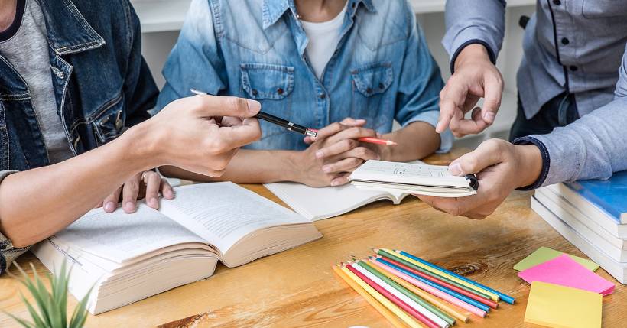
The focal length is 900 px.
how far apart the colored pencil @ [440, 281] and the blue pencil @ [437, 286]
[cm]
1.1 cm.
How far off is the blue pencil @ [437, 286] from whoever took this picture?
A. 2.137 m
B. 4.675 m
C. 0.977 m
C
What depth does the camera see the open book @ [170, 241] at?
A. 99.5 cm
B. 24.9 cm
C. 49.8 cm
A
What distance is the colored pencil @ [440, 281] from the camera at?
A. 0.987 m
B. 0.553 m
A
